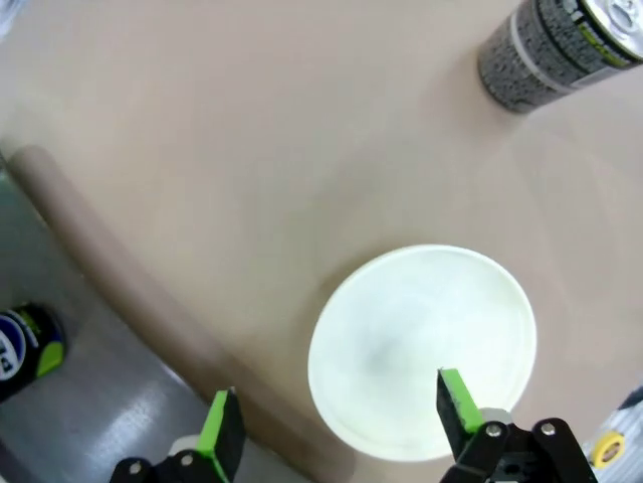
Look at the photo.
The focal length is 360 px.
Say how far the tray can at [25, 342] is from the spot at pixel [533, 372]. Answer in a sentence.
In the real scene, the tray can at [25, 342] and the spot at pixel [533, 372] are separated by 32.9 centimeters, point to point.
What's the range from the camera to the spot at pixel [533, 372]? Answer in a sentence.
The picture puts the spot at pixel [533, 372] at a depth of 21.0 centimeters.
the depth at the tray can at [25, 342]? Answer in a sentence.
From where the picture was taken, the tray can at [25, 342] is about 16.3 centimeters away.
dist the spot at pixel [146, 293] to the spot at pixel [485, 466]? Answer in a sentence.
The vector from the spot at pixel [146, 293] to the spot at pixel [485, 466] has a length of 20.1 centimeters.
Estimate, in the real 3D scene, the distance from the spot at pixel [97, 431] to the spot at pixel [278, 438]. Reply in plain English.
Straight-line distance, the spot at pixel [97, 431] to the spot at pixel [278, 438]: 14.4 centimeters.
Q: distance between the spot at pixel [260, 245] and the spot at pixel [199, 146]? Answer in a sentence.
The real-world distance between the spot at pixel [260, 245] and the spot at pixel [199, 146] is approximately 6.7 centimeters.
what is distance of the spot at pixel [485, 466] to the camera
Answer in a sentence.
The camera is separated from the spot at pixel [485, 466] by 7.1 centimeters.
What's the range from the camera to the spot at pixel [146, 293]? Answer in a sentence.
From where the picture was taken, the spot at pixel [146, 293] is about 20.6 centimeters away.
